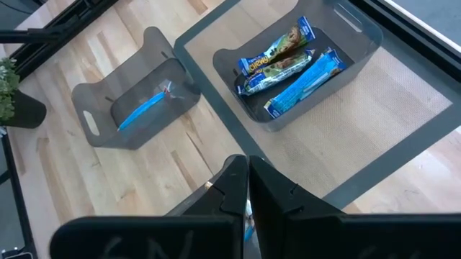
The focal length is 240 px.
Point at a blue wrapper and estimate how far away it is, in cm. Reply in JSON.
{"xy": [328, 65], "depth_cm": 35.3}
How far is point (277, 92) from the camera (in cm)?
38.0
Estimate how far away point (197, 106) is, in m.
0.423
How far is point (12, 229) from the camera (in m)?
0.463
